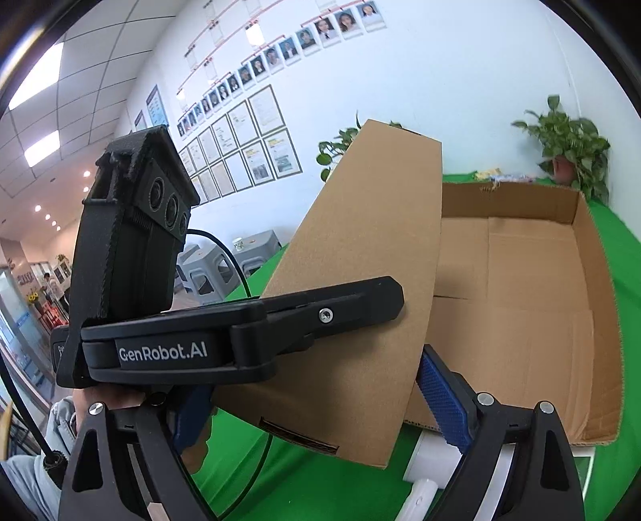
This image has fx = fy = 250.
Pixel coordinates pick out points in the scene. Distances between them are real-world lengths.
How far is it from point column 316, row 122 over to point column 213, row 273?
I get 1.61 m.
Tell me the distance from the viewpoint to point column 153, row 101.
Its depth is about 2.11 m.
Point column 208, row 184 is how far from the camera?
I'd say 2.42 m.
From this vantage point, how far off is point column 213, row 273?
2.20 m, roughly.
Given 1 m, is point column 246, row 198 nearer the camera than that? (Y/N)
N.
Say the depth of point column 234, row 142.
That's 1.85 m.
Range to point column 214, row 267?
Point column 214, row 267 sits about 2.22 m away.
